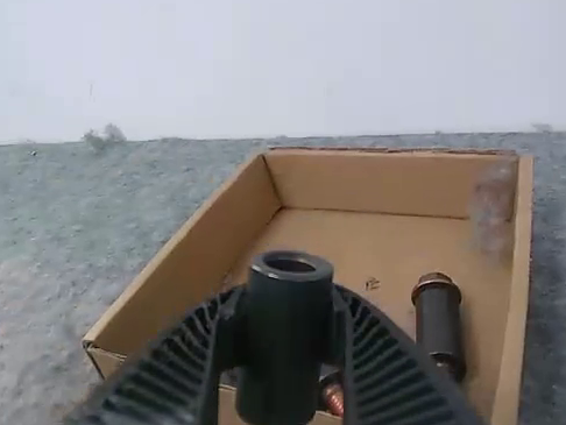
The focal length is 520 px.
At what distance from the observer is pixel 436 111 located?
365mm

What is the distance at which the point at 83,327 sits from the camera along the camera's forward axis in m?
0.271

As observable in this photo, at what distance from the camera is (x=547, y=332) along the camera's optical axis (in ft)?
0.674

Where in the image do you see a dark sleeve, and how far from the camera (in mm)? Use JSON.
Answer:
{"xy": [282, 341], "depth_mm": 105}

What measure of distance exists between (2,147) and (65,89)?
0.113 metres

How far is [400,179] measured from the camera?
26.7 cm

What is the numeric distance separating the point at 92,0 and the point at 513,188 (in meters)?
0.342

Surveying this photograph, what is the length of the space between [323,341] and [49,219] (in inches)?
12.59

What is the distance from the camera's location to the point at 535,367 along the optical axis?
0.193 meters

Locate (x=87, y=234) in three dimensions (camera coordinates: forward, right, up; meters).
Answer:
(0.349, -0.125, -0.014)

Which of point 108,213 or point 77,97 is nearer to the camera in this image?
point 108,213

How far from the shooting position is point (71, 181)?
42.8 cm

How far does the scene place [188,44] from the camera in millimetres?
402

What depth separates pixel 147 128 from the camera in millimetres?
465

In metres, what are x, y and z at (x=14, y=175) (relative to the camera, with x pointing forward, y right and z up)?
(0.464, -0.228, 0.032)

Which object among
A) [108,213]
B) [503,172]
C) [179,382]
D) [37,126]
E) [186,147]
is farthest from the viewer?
[37,126]

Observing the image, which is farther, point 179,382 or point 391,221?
point 391,221

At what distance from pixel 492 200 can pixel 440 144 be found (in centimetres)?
12.8
